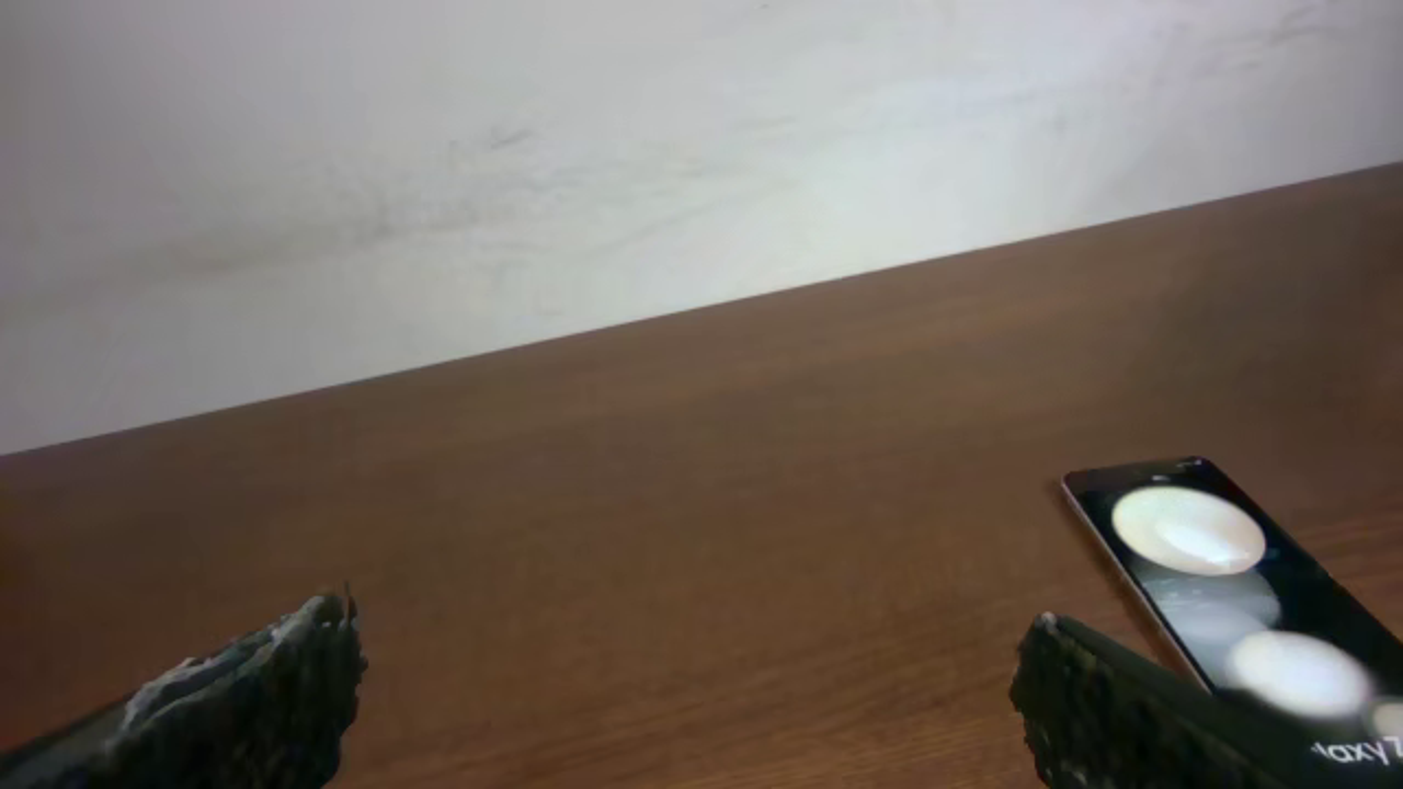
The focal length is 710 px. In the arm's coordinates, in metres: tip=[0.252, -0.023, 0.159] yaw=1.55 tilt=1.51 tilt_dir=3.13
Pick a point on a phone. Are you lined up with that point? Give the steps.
Phone: pixel (1287, 649)
Where the gripper would land if it went straight down: below the image
Offset right in the image ≈ 0.187 m
Offset up in the image ≈ 0.111 m
Image right, in the arm's axes = (cos(yaw), sin(yaw)) = (cos(1.55), sin(1.55)) = (0.021, 1.000)
Image up, in the arm's axes = (-sin(yaw), cos(yaw)) = (-1.000, 0.021)
Move = offset right * image right + offset up * image up = 0.187 * (0.021, 1.000) + 0.111 * (-1.000, 0.021) = (-0.107, 0.189) m
New position = tip + move = (0.252, -0.023) + (-0.107, 0.189) = (0.145, 0.166) m
Distance to move = sqrt((-0.107)^2 + 0.189^2) = 0.217 m
Lined up (within 0.02 m)? 0.217 >= 0.02, so no
